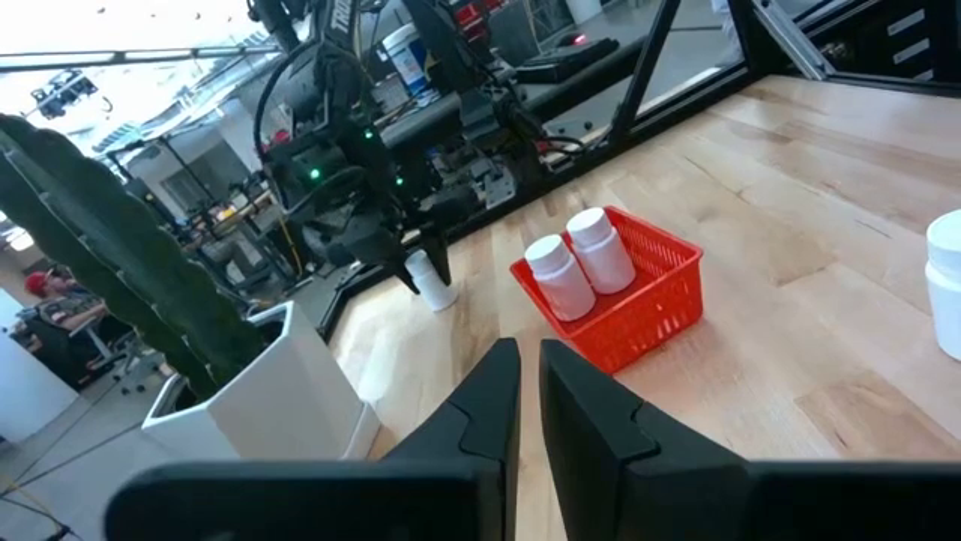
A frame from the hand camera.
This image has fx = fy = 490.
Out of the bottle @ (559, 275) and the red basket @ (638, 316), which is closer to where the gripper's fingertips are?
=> the red basket
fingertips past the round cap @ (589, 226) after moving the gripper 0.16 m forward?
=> no
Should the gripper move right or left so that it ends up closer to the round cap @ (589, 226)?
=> right
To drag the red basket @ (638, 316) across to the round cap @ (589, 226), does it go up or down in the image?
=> up
